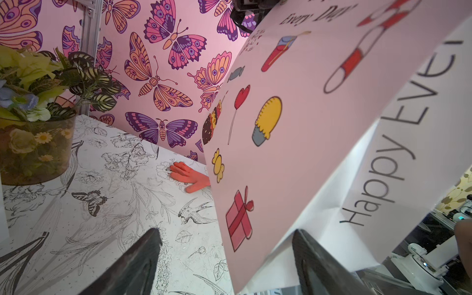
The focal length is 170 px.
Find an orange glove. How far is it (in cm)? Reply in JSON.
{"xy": [184, 174], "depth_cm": 63.6}
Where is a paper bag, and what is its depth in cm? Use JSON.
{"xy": [276, 110], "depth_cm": 10.3}
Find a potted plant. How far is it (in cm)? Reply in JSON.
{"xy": [36, 116], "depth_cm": 35.2}
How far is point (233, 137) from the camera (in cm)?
14.5
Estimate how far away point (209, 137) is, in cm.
19.8
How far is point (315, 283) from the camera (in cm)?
8.0
